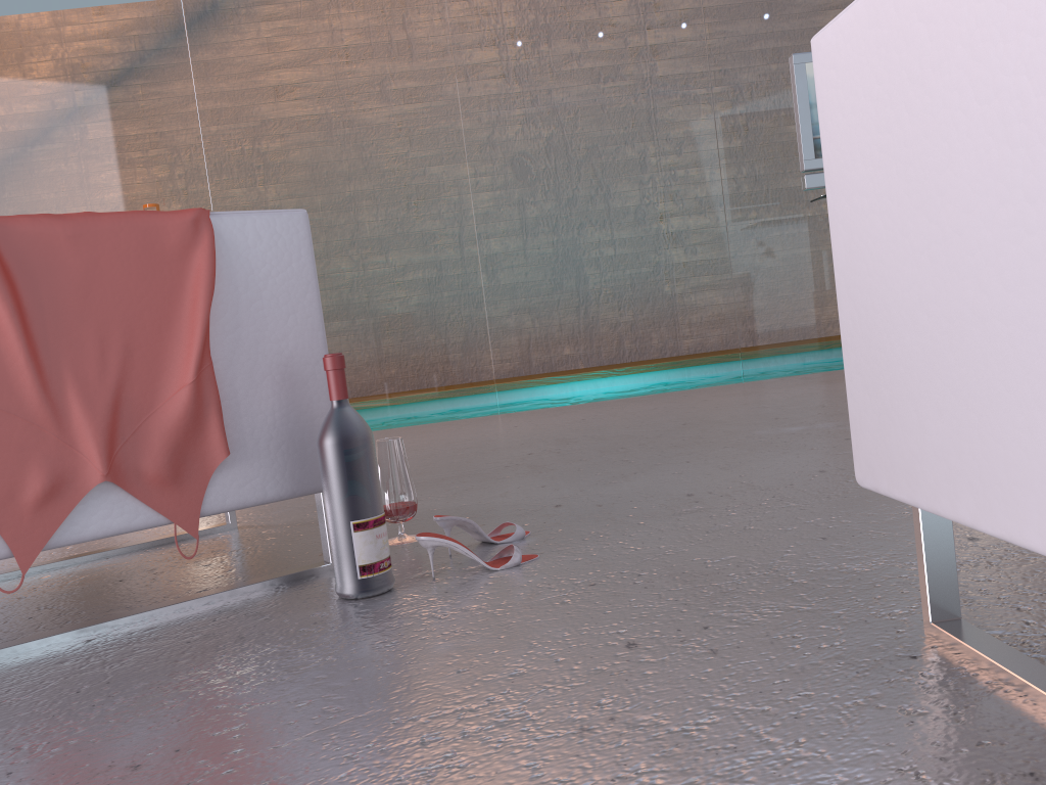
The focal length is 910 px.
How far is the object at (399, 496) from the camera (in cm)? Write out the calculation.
Opposite edges: (391, 437), (406, 542)
True size ≈ 23.9 cm
Apparent size = √((406 - 391)² + (542 - 437)²) = 106 px
Distance from the camera = focal length · true size / apparent size = 910 · 23.9 / 106 = 205.2 cm
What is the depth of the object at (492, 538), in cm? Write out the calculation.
Opposite edges: (434, 520), (529, 531)
True size ≈ 20.0 cm
Apparent size = √((529 - 434)² + (531 - 520)²) = 96 px
Distance from the camera = focal length · true size / apparent size = 910 · 20.0 / 96 = 189.6 cm
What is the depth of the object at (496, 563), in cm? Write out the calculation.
Opposite edges: (427, 552), (537, 554)
True size ≈ 20.6 cm
Apparent size = √((537 - 427)² + (554 - 552)²) = 110 px
Distance from the camera = focal length · true size / apparent size = 910 · 20.6 / 110 = 170.4 cm
